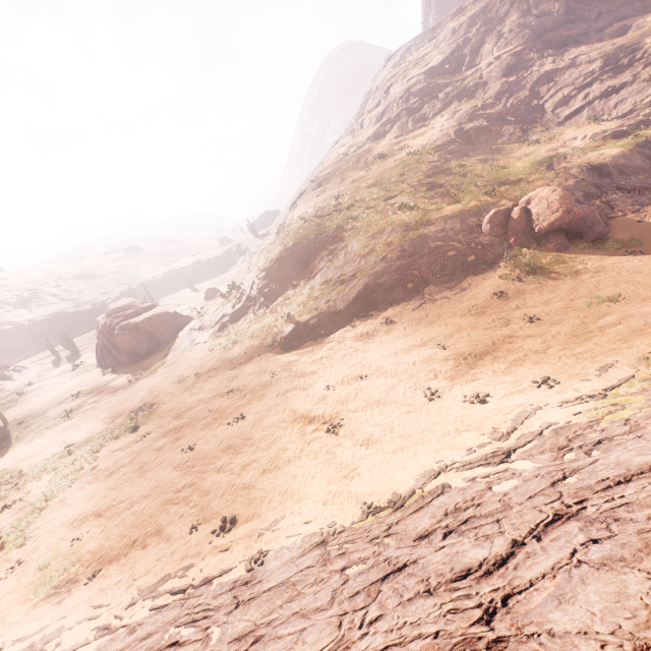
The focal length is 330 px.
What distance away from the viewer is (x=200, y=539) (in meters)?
8.98

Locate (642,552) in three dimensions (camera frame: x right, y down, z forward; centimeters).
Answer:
(254, 183, 261)

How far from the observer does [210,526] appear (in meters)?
9.39

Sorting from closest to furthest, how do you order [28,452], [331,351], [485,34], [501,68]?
[331,351] < [28,452] < [501,68] < [485,34]

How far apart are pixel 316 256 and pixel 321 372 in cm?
1018

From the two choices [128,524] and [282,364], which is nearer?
[128,524]

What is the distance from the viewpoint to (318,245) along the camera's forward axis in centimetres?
2336

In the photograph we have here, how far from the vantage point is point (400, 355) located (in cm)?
1444

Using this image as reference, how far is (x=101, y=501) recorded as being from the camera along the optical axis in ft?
40.4

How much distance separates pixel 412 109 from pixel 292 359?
36228 mm

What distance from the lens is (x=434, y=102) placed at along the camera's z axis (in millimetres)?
36938

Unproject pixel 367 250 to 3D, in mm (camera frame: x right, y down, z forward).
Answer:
(2697, -4777, 20797)

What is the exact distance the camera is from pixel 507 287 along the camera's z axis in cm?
1602

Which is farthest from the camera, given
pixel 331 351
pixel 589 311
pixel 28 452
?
pixel 28 452

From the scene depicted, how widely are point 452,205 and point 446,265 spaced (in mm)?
5905

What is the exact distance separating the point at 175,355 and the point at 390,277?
16.4 metres

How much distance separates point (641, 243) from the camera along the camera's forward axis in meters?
15.4

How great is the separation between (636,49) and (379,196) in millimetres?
25809

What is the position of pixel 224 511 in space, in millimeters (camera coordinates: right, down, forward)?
(-3039, 5574, 9773)

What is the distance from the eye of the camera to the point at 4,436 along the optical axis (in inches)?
867

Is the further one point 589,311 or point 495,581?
point 589,311

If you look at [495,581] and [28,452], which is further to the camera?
[28,452]

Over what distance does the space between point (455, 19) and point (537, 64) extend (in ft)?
76.1
